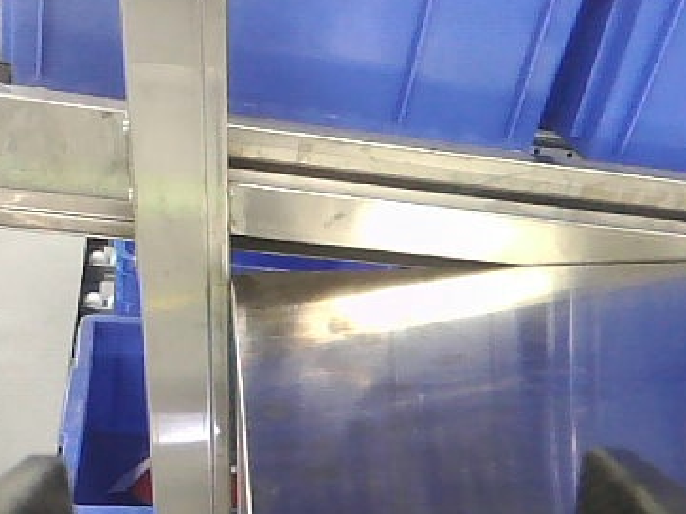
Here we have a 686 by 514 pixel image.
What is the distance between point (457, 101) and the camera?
0.786 m

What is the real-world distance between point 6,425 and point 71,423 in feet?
2.989

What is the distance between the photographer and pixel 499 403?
1.779ft

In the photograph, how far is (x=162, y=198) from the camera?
24.40 inches

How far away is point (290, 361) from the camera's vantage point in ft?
1.880

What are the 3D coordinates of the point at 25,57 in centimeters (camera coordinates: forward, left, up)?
(70.6, 23.9, 15.0)

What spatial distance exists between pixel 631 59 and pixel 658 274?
0.572 ft

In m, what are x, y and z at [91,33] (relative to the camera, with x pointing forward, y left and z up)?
(0.698, 0.187, 0.167)

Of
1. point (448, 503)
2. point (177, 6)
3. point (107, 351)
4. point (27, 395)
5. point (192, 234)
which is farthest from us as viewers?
point (27, 395)

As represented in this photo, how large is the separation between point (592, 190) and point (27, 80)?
17.56 inches

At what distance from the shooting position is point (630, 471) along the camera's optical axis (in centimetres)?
10.6

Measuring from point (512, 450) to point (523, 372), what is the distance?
8.1 cm

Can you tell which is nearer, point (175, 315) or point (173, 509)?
point (175, 315)

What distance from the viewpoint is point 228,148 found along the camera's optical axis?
68.0cm

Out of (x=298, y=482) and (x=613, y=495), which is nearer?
(x=613, y=495)

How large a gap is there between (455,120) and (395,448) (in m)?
0.373

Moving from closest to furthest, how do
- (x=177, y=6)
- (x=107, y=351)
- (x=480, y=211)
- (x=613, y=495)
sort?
(x=613, y=495), (x=177, y=6), (x=480, y=211), (x=107, y=351)

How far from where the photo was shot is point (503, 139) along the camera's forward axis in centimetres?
81.1

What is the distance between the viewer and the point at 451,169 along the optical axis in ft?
2.334

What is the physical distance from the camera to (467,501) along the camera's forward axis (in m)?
0.464

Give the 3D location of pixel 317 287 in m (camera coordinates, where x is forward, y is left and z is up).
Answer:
(0.656, 0.018, -0.021)

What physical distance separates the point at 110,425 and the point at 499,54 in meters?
0.667
